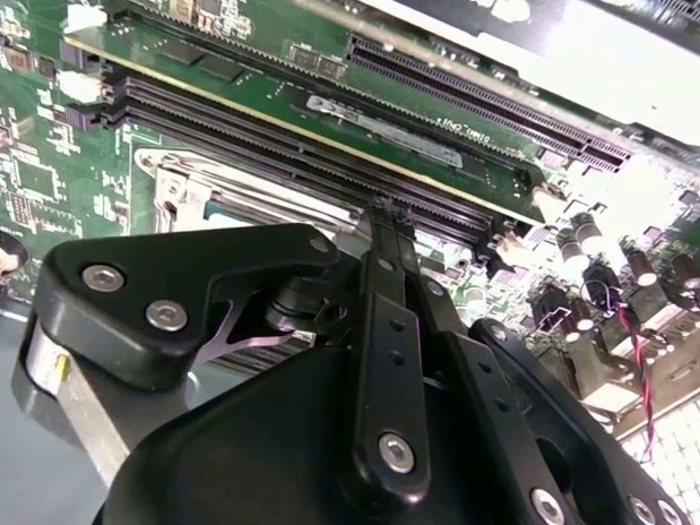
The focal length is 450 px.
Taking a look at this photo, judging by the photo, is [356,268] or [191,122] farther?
[191,122]

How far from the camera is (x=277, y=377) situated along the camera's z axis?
7.5cm

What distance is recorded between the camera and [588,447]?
3.48 inches

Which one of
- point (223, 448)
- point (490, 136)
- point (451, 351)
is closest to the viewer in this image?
point (223, 448)

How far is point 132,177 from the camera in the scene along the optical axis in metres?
0.172

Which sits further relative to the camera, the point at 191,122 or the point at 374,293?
the point at 191,122

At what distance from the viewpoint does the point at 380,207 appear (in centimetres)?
15.9

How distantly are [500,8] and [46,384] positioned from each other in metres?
0.092

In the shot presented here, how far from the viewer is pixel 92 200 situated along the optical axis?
0.183 m

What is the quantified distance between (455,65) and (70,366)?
0.244 feet

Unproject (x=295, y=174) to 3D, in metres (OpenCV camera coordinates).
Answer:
(-0.019, -0.031, 0.158)

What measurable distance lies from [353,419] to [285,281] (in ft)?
0.153

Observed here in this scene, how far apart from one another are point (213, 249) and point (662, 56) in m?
0.081

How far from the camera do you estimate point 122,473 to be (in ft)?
0.177

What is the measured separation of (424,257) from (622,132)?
11.3cm

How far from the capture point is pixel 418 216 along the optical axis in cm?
16.2

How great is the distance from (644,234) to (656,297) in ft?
0.080

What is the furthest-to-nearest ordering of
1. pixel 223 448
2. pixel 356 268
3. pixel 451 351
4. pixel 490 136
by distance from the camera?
pixel 490 136 → pixel 356 268 → pixel 451 351 → pixel 223 448

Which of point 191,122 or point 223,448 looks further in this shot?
point 191,122

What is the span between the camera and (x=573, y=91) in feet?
0.214

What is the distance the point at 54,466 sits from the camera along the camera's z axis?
0.192 m

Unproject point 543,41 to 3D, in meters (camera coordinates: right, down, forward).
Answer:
(0.027, -0.031, 0.062)

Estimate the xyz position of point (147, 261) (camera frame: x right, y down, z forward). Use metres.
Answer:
(-0.036, 0.000, 0.079)
